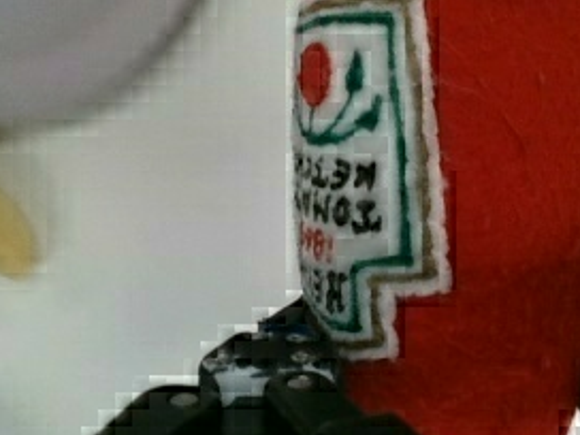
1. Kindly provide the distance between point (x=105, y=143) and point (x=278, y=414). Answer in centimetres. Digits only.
25
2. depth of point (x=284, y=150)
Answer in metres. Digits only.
0.32
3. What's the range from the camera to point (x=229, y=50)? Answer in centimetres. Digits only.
33
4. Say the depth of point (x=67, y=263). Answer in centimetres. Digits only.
32
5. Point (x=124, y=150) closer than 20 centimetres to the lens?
no
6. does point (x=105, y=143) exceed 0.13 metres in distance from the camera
yes
